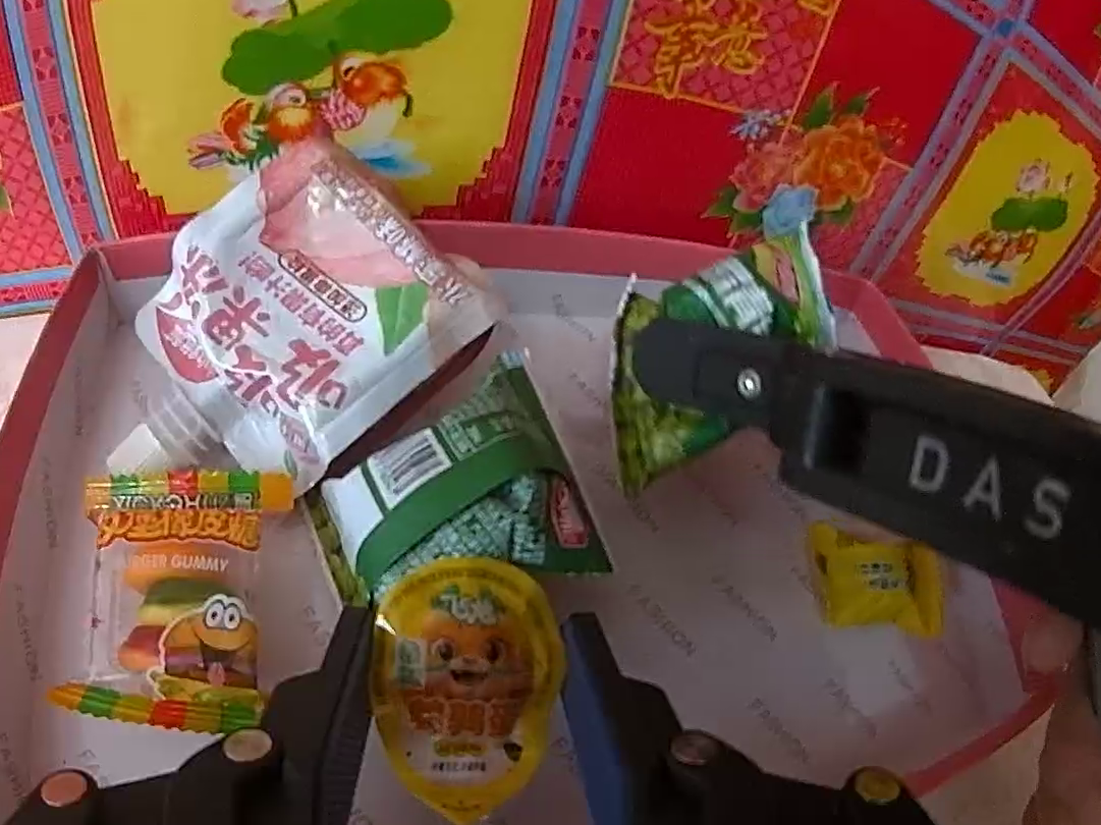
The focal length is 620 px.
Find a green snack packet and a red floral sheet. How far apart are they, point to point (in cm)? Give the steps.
Green snack packet: at (480, 482), depth ≈ 12.0 cm
Red floral sheet: at (44, 8), depth ≈ 10.0 cm
Offset in the image plane ≈ 16.5 cm
Depth offset = 12.0 − 10.0 = 2.0 cm
Total distance = √(offset in the image plane² + depth offset²) = √(16.5² + 2.0²) = 16.6 cm
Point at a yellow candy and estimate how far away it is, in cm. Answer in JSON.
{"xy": [865, 583], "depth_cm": 14.5}
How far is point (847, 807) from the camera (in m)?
0.06
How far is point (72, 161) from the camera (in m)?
0.14
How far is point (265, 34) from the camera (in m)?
0.13
